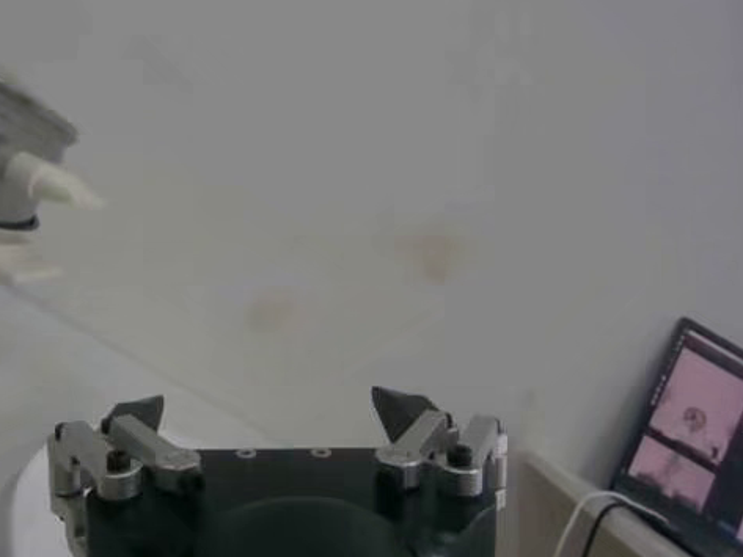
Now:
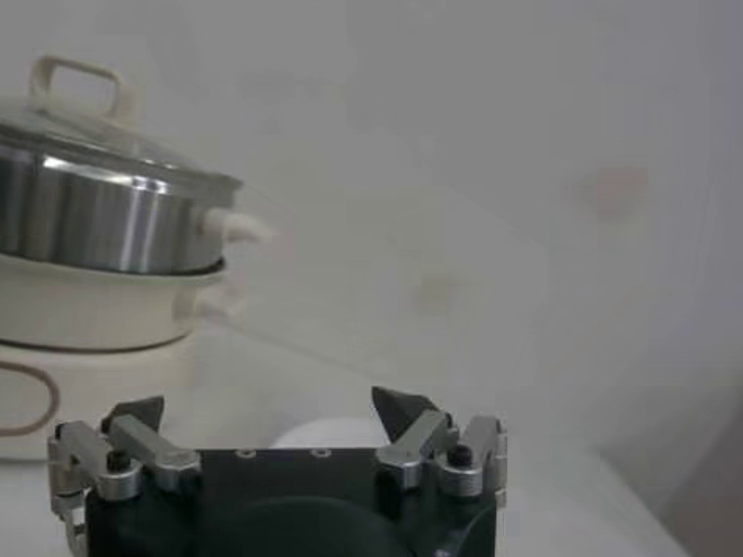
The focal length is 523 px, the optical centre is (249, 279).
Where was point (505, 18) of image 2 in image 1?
[384, 75]
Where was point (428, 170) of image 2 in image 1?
[287, 197]
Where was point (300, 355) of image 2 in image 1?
[121, 357]
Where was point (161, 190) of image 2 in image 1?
out of view
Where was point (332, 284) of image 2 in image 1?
[170, 290]
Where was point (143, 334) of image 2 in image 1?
out of view
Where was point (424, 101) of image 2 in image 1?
[298, 130]
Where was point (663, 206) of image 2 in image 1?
[477, 281]
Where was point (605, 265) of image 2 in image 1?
[422, 325]
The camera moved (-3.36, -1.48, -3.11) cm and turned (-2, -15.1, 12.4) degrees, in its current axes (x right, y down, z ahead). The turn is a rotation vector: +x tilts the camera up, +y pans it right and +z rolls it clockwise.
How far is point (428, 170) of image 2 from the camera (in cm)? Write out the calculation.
Match in image 1: (287, 197)
Lens distortion: small
Corrected for the turn = (287, 197) rotated by (2, 15.1, -12.4) degrees = (409, 151)
Parallax in x = 409 − 428 = -19 px
Pixels from centre = 409 − 249 = 160 px
Depth = (focal length × move right − pixels from centre × move ahead) ÷ parallax = (523 × (-3.36) − 160 × (-3.11)) ÷ (-19) = (-1757.28 − (-497.6)) ÷ (-19) = -1259.68 ÷ (-19) = 66.3 cm
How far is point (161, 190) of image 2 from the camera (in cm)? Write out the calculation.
Match in image 1: out of view, so can't triangulate
Depth by eye ≈ 34.0 cm
